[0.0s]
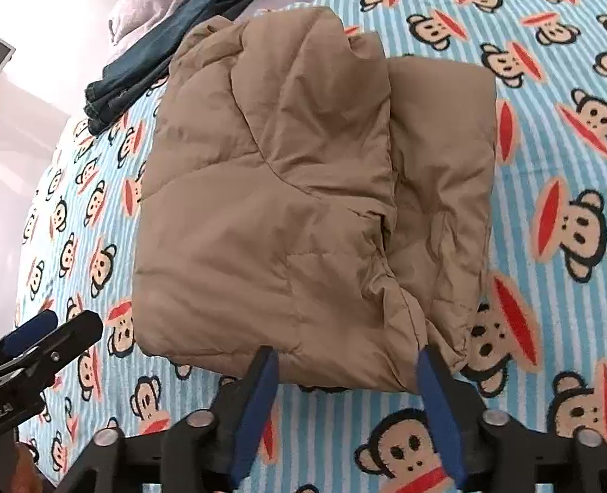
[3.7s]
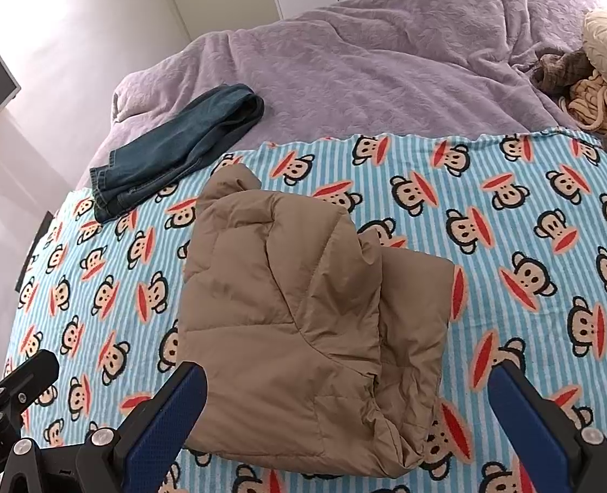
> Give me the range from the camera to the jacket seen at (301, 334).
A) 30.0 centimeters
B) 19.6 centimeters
A)
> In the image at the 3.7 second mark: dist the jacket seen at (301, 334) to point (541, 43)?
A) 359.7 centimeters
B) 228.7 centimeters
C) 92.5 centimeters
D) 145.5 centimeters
C)
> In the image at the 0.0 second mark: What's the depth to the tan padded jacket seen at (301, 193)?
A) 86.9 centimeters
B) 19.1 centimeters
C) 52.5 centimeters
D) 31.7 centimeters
B)
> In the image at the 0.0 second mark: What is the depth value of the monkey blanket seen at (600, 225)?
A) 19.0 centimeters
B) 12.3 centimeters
A)
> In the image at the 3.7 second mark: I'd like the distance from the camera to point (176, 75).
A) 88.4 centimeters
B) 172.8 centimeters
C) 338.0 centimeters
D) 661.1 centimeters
A)
